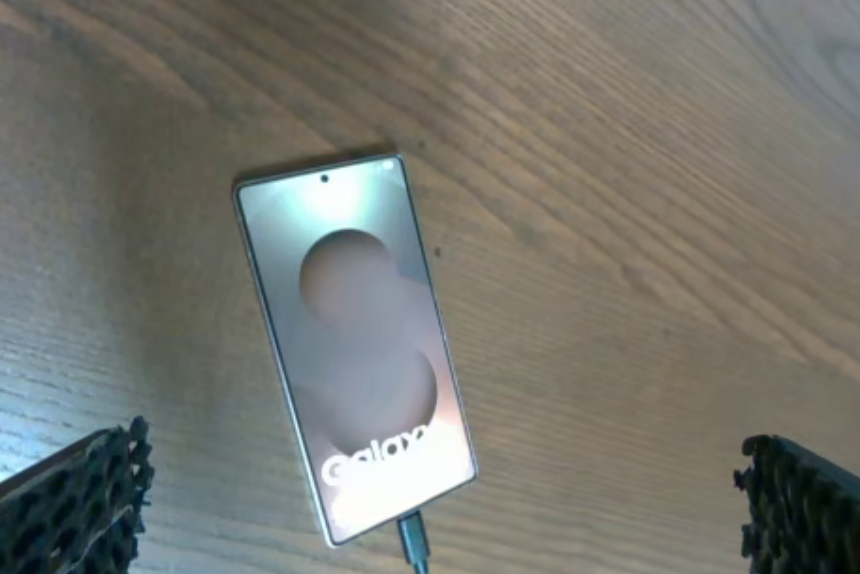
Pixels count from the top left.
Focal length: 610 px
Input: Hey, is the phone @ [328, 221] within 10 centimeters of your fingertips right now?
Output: No
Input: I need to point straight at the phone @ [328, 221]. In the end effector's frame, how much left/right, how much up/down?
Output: 5.6 centimeters left; 3.2 centimeters down
